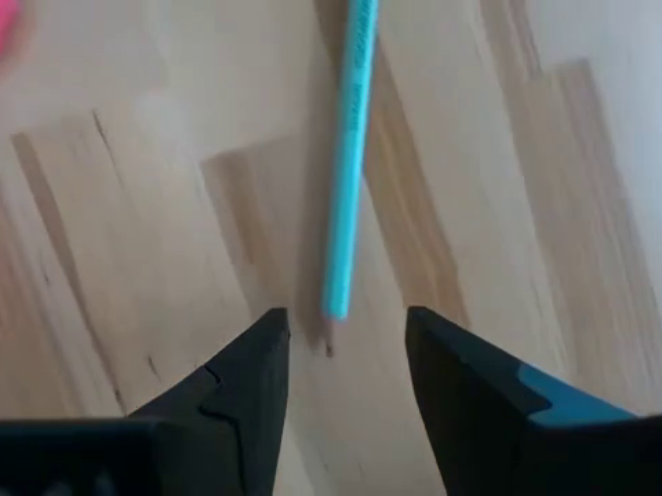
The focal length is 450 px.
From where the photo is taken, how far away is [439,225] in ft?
0.443

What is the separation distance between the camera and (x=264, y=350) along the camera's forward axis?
0.255ft

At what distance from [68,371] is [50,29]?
0.097m

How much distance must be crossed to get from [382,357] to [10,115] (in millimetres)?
128

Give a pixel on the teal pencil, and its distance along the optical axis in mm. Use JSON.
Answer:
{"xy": [344, 174], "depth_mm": 125}

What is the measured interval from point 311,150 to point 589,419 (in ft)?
0.309

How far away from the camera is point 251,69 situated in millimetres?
124

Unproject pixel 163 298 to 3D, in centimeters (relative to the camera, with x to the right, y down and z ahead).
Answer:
(-4.9, 1.5, 12.9)

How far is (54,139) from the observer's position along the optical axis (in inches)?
4.74

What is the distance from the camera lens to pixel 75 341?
12.8 cm

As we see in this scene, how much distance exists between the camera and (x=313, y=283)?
0.438ft

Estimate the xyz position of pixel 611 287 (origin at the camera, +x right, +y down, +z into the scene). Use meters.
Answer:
(0.088, 0.012, 0.143)

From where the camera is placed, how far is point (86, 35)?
0.118 meters

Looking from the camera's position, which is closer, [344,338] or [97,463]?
[97,463]

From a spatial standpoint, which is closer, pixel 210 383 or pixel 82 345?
pixel 210 383

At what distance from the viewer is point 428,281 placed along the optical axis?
137 millimetres

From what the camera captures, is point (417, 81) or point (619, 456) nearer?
point (619, 456)

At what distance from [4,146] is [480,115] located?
0.445 feet
